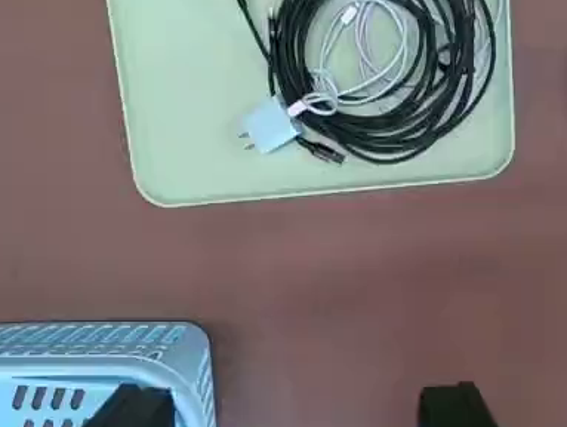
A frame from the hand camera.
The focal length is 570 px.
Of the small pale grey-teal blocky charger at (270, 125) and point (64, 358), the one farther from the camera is the small pale grey-teal blocky charger at (270, 125).
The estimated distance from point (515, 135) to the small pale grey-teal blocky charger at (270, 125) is 242 millimeters.
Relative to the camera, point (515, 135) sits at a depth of 545 millimeters.
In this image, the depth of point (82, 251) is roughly 615 millimeters.
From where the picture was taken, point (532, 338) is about 580 millimeters away.
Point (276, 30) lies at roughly 546 millimeters from the camera.
